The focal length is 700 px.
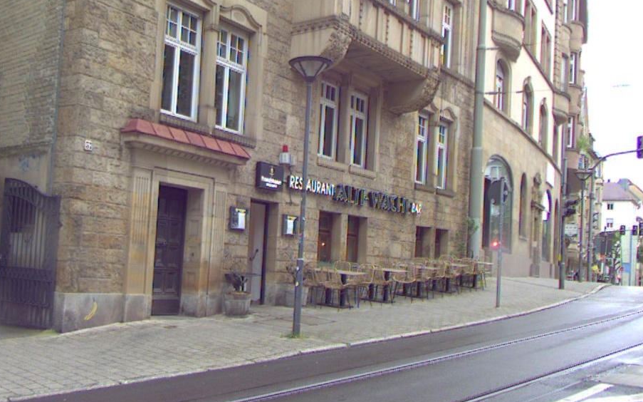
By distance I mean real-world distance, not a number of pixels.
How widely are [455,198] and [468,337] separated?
1197 cm

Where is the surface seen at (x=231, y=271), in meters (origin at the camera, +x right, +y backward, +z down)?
(-1.72, -13.30, 1.28)

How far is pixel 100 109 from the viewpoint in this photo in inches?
421

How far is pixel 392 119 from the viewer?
19466 mm

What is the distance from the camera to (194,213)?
502 inches

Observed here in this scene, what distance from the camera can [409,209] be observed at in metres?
20.4

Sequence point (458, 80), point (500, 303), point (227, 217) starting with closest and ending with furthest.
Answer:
point (227, 217)
point (500, 303)
point (458, 80)

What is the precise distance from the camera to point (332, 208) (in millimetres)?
17177

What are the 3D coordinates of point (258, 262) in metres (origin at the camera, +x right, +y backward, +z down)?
(-1.34, -15.00, 1.26)

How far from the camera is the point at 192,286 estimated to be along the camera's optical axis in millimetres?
12644

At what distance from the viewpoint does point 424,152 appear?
21662 mm

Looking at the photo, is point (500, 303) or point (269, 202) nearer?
point (269, 202)

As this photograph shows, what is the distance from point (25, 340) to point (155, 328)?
1.99m

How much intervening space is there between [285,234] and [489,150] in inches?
524

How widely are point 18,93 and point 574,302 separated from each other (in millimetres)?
14112

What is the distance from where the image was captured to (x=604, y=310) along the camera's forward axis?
636 inches

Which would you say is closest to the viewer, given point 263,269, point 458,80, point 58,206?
point 58,206

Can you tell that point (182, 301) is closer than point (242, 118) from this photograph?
Yes

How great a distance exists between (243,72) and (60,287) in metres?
6.10

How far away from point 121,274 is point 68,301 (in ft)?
3.69

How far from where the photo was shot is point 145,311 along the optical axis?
37.8 feet

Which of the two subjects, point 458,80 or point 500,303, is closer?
point 500,303

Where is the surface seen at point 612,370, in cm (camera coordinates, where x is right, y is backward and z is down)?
(321, -865, 185)
